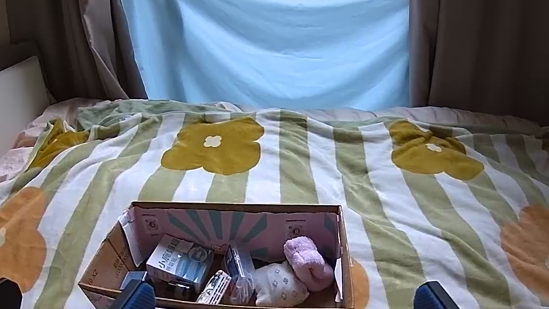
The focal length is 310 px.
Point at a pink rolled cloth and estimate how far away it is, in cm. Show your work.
Position in the image: (307, 258)
Opposite edges: (295, 272), (321, 254)
Apparent size = sqrt((321 - 295)^2 + (272 - 254)^2) = 32 px
Physical size ≈ 3.9 cm
Distance = focal length * physical size / apparent size = 310 * 3.9 / 32 = 37.8 cm
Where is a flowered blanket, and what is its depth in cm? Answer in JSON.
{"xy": [459, 205], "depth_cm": 54.0}
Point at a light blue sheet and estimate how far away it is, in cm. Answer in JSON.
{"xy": [272, 24], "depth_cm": 99.5}
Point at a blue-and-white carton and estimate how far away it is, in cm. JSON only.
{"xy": [181, 263], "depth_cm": 42.0}
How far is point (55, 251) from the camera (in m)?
0.44
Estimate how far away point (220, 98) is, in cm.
116.7
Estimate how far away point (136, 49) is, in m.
1.05
